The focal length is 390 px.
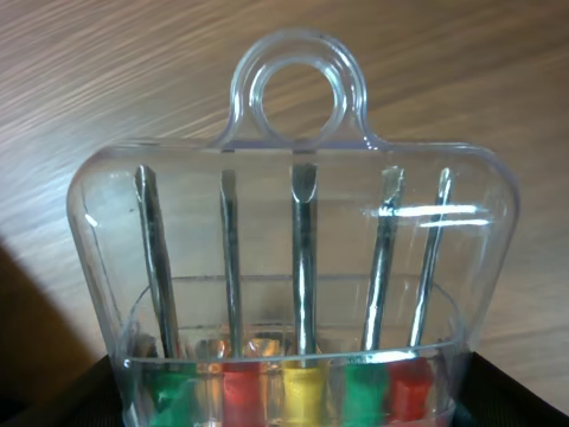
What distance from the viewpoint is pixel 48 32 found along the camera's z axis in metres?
0.225

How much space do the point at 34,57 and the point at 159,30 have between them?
81 mm

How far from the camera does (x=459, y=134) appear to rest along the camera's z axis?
0.632 ft

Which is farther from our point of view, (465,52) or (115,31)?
(115,31)

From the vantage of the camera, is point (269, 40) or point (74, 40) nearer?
point (269, 40)

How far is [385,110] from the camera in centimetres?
19.8

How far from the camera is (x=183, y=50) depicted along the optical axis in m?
0.212

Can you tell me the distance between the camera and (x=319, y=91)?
0.202 m

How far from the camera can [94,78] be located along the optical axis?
0.741ft

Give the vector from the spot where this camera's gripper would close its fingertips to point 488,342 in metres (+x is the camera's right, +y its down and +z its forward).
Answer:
(0.113, 0.039, 0.118)

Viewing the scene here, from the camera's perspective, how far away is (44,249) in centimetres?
26.0

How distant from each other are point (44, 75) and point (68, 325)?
164 mm

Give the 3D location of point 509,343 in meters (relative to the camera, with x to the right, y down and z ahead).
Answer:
(0.127, 0.073, 0.211)

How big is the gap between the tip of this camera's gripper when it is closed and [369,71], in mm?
152

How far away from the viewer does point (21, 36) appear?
0.751ft

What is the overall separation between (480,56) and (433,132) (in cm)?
4.2

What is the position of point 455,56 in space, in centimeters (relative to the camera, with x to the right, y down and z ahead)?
(8.5, -7.7, 18.5)

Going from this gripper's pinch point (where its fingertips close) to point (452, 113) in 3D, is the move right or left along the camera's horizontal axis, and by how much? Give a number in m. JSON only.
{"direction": "right", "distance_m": 0.082}

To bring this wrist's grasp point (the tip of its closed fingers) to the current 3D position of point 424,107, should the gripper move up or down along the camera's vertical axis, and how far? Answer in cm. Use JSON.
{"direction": "up", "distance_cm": 8.9}

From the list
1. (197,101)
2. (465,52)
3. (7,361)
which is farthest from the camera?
(7,361)

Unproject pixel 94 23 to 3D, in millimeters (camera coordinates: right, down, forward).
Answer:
(-107, -107, 218)

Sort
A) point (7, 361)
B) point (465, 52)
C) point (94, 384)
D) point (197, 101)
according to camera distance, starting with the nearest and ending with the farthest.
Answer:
point (94, 384)
point (465, 52)
point (197, 101)
point (7, 361)

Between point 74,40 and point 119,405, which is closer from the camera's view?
point 119,405

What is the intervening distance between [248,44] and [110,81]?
0.085m

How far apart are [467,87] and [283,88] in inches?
3.67

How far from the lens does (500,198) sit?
193mm

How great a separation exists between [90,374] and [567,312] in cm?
23.1
